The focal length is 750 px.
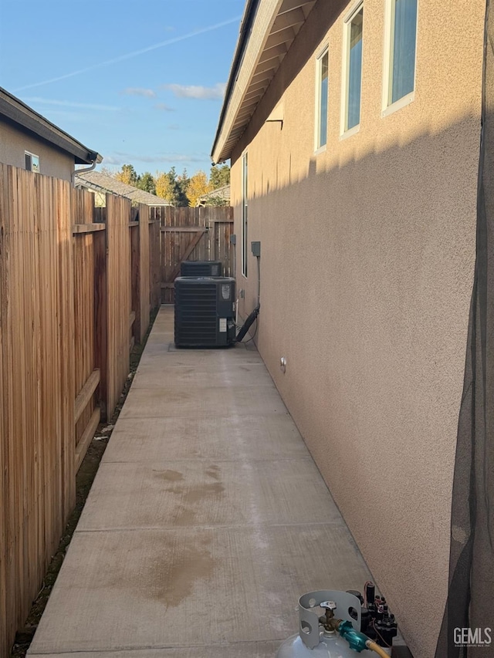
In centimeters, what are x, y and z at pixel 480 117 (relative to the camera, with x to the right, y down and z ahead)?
(78, -70, 249)

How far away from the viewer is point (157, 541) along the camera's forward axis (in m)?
4.39

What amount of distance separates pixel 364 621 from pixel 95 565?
1681 mm

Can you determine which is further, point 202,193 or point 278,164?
point 202,193

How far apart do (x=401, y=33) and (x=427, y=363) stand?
171 centimetres

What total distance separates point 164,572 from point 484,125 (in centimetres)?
286

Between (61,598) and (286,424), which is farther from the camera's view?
(286,424)

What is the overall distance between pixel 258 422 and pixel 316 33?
3.43m

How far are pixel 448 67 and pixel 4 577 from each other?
276 cm

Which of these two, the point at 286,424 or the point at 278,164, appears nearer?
the point at 286,424

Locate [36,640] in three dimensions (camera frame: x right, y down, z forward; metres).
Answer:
(-0.94, 1.39, 3.34)

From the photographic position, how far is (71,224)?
516 centimetres

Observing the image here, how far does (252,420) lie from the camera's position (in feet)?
23.3

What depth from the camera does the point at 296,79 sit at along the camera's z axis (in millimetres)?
7105

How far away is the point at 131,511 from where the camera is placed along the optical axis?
4.83 metres

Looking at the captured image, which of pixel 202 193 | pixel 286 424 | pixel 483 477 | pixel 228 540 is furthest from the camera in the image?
pixel 202 193

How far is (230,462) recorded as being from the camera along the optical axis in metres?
5.84

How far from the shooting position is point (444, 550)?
2.84 m

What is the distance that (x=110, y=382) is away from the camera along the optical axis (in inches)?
293

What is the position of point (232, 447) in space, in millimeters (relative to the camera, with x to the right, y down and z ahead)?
(-119, 980, 6230)

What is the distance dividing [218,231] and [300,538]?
13.5 m

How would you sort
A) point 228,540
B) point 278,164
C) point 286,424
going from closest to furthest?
point 228,540 < point 286,424 < point 278,164

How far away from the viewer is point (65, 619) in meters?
3.52
